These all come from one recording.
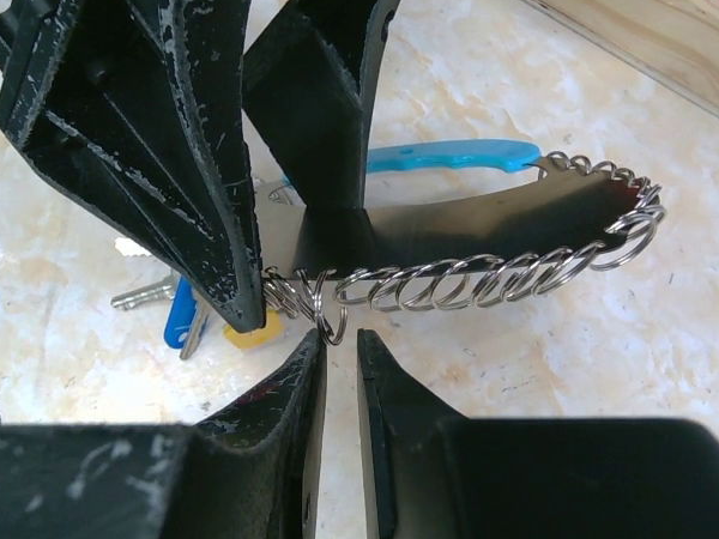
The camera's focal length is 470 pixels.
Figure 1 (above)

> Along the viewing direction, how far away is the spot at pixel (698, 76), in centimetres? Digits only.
30.7
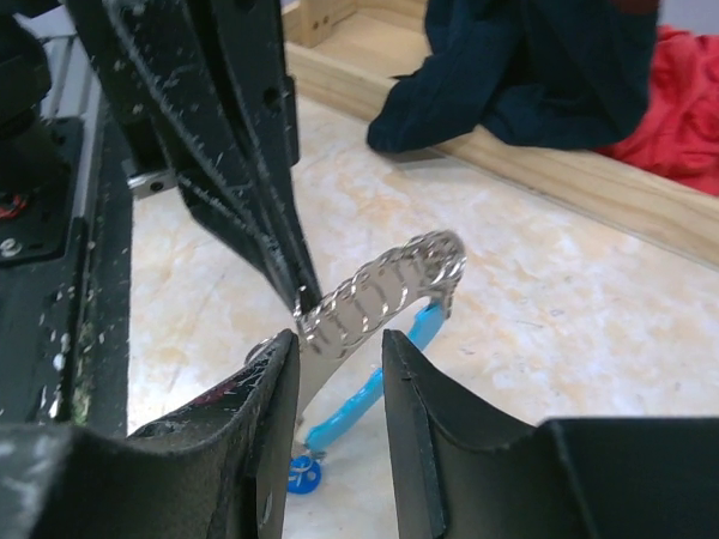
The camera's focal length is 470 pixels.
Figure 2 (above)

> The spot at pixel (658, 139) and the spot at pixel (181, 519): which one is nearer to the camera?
spot at pixel (181, 519)
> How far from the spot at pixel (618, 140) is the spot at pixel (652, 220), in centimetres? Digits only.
7.7
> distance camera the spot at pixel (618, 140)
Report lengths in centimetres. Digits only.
37.1
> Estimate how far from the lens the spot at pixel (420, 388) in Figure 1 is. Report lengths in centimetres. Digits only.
9.5
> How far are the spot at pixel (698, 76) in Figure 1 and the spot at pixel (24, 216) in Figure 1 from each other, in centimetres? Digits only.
40.8
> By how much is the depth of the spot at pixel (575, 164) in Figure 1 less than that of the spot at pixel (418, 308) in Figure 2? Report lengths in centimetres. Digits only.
17.6
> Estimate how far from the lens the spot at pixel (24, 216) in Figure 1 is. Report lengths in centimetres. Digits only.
23.0
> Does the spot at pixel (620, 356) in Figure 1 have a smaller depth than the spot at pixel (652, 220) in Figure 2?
Yes.
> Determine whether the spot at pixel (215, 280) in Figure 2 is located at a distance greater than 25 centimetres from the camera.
Yes.
